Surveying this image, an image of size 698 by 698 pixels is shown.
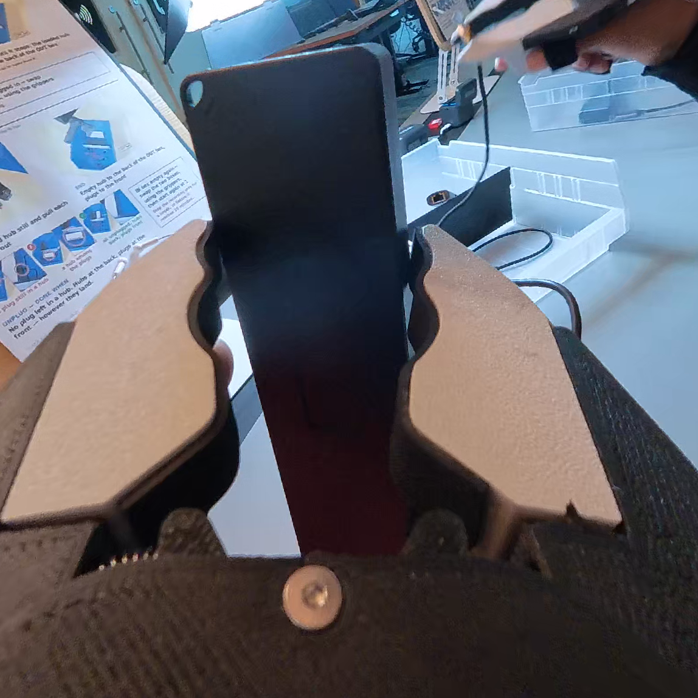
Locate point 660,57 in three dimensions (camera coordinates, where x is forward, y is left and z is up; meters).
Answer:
(0.373, -0.248, 0.235)

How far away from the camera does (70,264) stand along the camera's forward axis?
43.2cm

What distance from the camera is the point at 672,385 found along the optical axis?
409mm

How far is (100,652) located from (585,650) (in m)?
0.046

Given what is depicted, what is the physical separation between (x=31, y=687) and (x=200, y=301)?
0.205ft

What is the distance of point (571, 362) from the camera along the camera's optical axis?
0.291 ft

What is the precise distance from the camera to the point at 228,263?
0.124 meters

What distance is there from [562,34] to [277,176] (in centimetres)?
35.8

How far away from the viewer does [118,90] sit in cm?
48.7

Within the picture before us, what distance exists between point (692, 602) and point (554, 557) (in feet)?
0.046

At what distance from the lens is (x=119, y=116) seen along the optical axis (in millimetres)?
483

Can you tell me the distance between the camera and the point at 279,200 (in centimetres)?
11.1

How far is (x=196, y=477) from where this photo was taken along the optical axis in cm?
7.3

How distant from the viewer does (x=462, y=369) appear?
85 mm

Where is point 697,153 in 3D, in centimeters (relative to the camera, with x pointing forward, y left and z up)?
(64.2, -45.7, 26.4)

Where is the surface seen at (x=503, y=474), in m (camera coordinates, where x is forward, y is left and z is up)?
(0.072, -0.020, -0.016)
